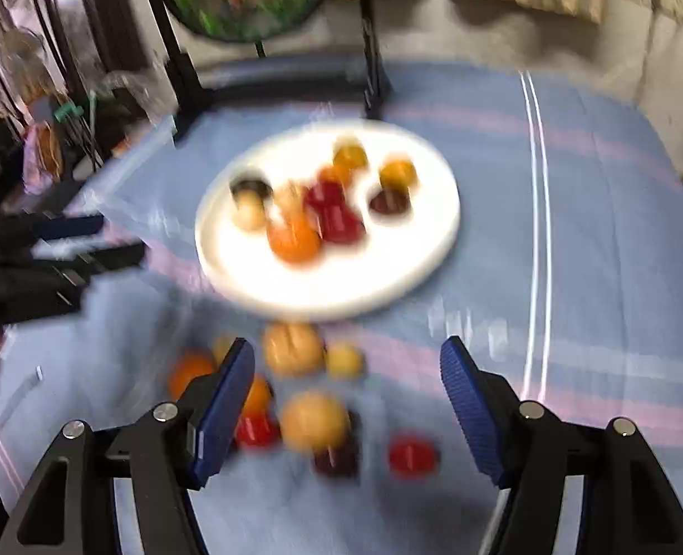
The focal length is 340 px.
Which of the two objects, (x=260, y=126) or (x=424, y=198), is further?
(x=260, y=126)

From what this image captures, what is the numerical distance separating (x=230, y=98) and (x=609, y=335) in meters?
0.613

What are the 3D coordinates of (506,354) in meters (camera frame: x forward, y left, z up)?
(0.230, -0.122, -0.059)

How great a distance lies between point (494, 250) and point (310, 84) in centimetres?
36.2

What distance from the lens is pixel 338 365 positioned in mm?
238

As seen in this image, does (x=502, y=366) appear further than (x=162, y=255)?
No

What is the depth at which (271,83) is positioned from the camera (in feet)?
1.528

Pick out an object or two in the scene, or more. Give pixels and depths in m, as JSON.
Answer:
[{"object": "tan fruit", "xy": [314, 420], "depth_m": 0.198}]

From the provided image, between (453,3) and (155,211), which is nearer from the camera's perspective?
(155,211)

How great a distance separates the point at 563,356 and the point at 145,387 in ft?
1.156

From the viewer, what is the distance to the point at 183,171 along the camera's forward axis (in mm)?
444

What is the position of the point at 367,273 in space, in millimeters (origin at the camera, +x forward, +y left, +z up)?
(291, -22, 4)

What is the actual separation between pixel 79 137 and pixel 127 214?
1944 millimetres

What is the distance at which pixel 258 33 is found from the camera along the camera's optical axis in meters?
0.392

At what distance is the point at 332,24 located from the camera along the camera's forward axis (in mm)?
905

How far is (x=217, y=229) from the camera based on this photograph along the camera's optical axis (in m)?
0.337

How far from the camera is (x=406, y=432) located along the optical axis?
21.6cm

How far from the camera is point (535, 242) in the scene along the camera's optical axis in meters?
0.276
